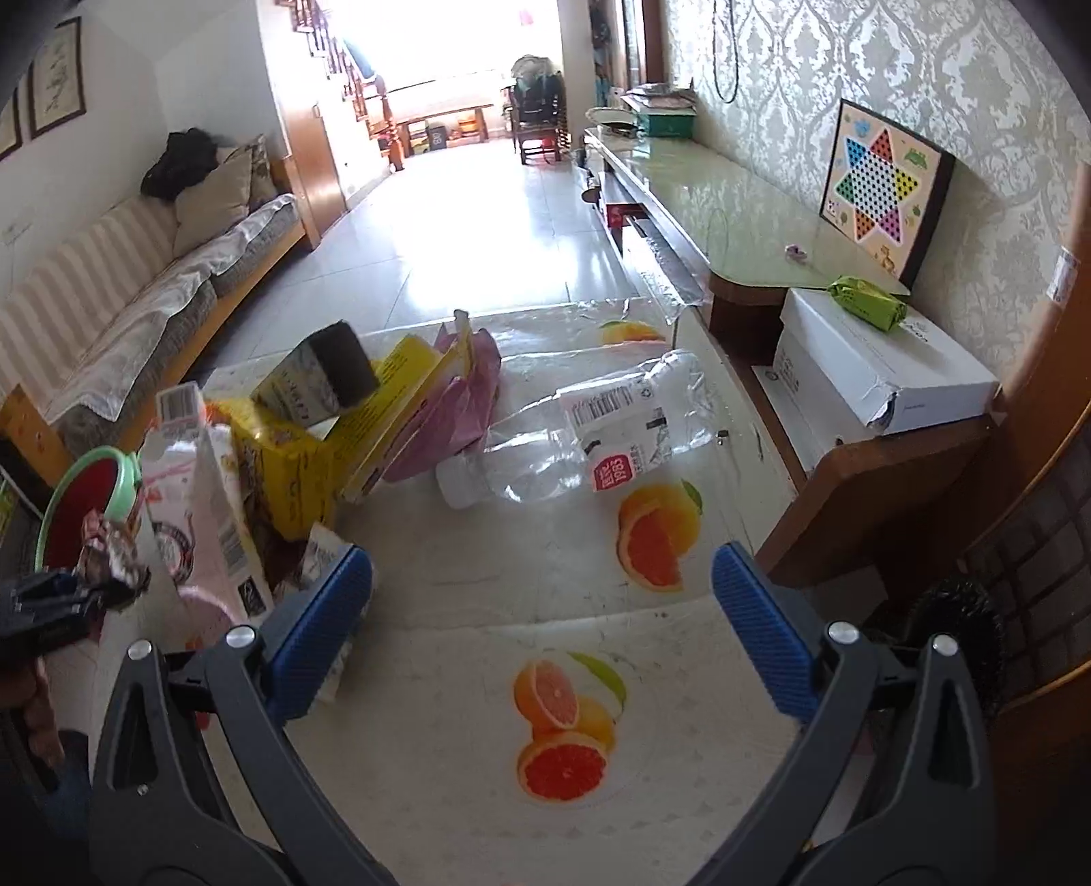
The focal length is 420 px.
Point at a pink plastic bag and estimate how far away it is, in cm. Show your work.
Position in the image: (460, 416)
Edges: (431, 402), (481, 436)
Apparent size = sqrt((481 - 431)**2 + (436 - 402)**2) = 60 px
Physical size ~ 3.7 cm
Distance from the camera = focal length * physical size / apparent size = 420 * 3.7 / 60 = 25.9 cm
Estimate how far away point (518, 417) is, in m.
0.248
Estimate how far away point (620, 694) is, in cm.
17.2
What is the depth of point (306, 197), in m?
1.830
